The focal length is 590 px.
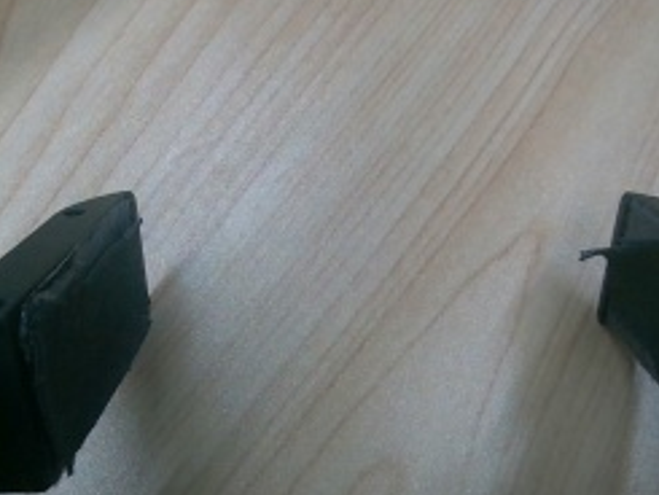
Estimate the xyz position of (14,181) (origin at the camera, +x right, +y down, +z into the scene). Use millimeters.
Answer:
(-61, -13, 112)

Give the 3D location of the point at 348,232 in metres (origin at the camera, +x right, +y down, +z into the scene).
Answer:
(0.003, -0.003, 0.107)

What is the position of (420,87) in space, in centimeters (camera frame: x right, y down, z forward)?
(1.9, -3.3, 12.1)

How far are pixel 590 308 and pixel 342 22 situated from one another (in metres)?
0.078

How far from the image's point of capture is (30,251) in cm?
7.4

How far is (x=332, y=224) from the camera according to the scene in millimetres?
108

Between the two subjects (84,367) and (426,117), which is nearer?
(84,367)

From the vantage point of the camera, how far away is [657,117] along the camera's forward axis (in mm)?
118

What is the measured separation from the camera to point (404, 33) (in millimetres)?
127

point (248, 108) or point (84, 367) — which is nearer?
point (84, 367)

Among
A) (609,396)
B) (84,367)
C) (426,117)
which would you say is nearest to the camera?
(84,367)

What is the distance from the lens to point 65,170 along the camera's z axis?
0.369 feet

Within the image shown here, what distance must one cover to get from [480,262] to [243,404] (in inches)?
1.88

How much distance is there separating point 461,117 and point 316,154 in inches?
1.21

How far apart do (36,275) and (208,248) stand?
40 mm

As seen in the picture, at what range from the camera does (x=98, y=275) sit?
3.05 inches

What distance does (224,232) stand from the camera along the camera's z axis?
0.107 m

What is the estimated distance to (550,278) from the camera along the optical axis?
0.103 metres

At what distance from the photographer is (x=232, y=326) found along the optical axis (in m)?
0.100

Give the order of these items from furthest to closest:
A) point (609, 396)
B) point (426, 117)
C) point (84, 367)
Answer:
1. point (426, 117)
2. point (609, 396)
3. point (84, 367)

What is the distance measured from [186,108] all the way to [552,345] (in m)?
0.083

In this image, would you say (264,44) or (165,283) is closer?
(165,283)
